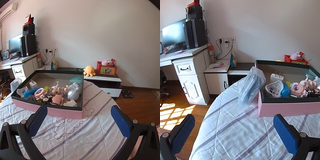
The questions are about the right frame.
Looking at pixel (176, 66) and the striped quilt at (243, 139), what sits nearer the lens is the striped quilt at (243, 139).
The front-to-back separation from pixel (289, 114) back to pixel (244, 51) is 44.1 inches.
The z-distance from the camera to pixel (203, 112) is 42.3 inches.
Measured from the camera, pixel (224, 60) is 51.8 inches away.
